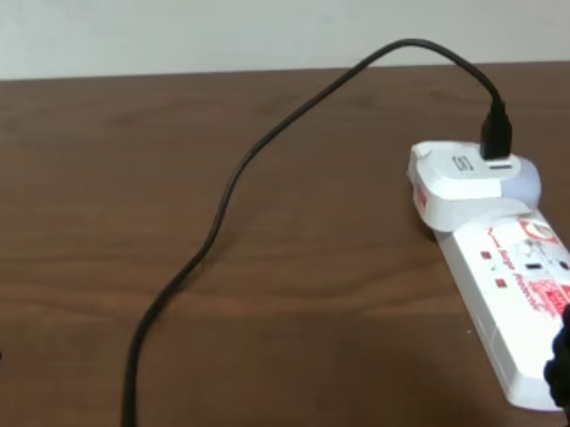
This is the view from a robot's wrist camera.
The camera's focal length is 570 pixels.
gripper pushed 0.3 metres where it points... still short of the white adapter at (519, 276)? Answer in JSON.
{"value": false}

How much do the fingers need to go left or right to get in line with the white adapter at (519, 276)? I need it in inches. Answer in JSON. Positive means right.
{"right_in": 5.5}

